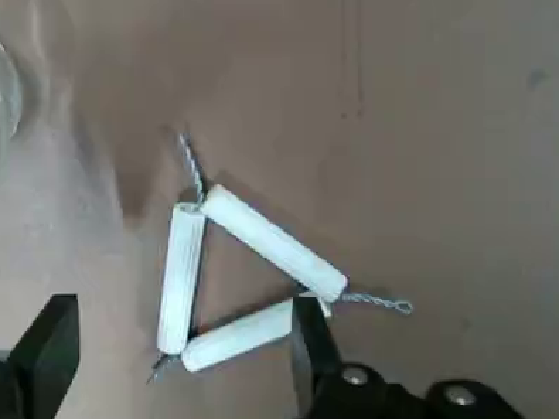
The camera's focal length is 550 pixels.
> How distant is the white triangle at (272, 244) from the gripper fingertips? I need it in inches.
1.7 in
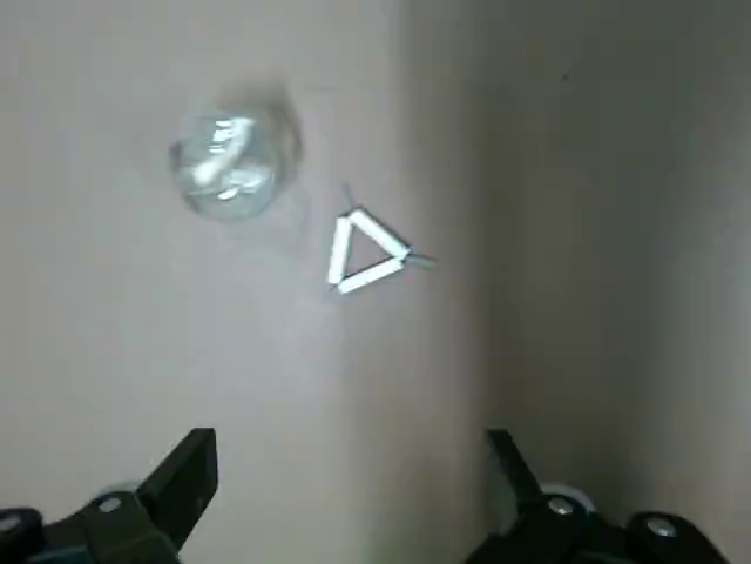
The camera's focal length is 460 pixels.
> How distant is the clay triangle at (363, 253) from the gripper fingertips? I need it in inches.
9.2 in
